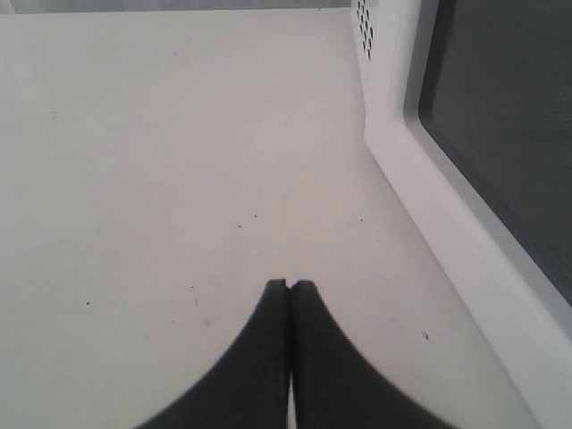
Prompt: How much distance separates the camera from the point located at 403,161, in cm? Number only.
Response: 30.9

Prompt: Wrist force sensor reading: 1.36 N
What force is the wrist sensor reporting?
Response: The wrist sensor is reporting 1.36 N.

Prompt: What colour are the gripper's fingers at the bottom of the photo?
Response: The gripper's fingers are black.

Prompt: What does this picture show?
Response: A dark gripper points over a pale, lightly marked flat surface, with a white-framed object with a dark grey panel on the right.

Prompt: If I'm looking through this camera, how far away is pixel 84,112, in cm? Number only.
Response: 44.4

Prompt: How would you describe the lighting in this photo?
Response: Soft and fairly even

